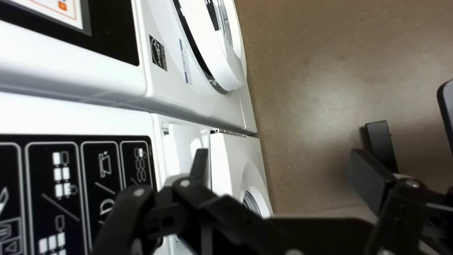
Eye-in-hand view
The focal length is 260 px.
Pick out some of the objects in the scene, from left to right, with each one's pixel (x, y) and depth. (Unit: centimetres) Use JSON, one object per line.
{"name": "black rectangular object", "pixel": [12, 239], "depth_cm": 14.6}
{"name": "black rectangular object", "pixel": [56, 220], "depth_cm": 16.9}
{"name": "white washing machine", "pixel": [65, 164], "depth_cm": 18.1}
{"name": "black rectangular object", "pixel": [84, 12], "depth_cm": 23.0}
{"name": "black rectangular object", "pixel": [102, 181], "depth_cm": 20.5}
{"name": "black rectangular object", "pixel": [112, 34], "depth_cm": 25.4}
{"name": "black rectangular object", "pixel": [136, 156], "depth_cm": 24.4}
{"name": "black rectangular object", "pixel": [158, 56], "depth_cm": 32.8}
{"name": "white washing machine", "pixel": [185, 59], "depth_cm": 42.3}
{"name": "black rectangular object", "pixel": [380, 145], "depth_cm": 96.7}

